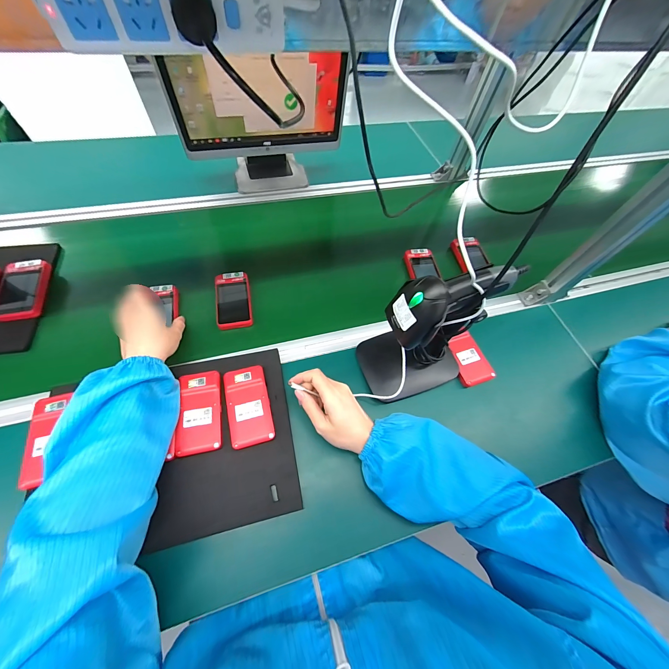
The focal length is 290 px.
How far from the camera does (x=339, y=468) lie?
0.436 meters

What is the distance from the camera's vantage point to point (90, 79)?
4.740 feet

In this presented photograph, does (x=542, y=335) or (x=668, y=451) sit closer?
(x=668, y=451)

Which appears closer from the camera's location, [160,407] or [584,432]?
[160,407]

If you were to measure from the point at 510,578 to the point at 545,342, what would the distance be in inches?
19.30

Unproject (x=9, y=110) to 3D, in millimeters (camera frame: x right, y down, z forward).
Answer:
(-1460, -1005, 1285)

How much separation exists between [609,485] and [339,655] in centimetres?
62.7

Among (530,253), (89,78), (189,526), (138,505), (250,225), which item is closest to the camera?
(138,505)

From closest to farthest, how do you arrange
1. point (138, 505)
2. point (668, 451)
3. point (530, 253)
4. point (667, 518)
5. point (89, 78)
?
point (138, 505)
point (668, 451)
point (667, 518)
point (530, 253)
point (89, 78)

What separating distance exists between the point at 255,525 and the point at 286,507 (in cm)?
4.6

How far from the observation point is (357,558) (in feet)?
1.320

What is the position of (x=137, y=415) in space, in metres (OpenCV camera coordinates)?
(-0.246, 0.101, 0.356)

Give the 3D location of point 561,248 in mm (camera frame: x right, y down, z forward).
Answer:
(477, -182, 601)

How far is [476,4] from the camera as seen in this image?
31.8 centimetres

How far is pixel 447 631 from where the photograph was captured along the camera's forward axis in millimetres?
245

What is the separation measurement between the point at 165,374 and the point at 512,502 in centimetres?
48.1

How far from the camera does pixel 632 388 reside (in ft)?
1.524

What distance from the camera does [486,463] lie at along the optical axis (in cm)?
38.9

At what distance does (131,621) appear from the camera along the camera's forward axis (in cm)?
27.6

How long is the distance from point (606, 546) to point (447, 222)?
2.904ft

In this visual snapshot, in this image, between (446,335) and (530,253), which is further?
(530,253)

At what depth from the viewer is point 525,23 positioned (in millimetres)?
655

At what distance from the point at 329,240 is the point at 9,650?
41.29 inches
